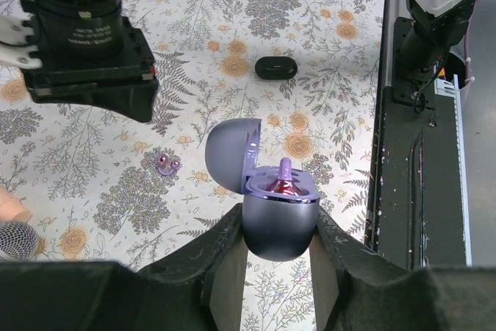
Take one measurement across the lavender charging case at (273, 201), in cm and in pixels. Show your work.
True span ≈ 5.3 cm
Edges: (231, 120), (301, 254)
Apparent span = √((301 - 231)² + (254 - 120)²) = 151 px
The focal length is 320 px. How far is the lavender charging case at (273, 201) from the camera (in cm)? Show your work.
Depth = focal length · true span / apparent span = 320 · 5.3 / 151 = 11.2 cm
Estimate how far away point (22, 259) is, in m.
0.333
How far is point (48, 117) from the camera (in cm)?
43.4
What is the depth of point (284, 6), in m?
0.580
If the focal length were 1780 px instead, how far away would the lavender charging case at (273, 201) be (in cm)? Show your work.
Depth = focal length · true span / apparent span = 1780 · 5.3 / 151 = 62.5 cm
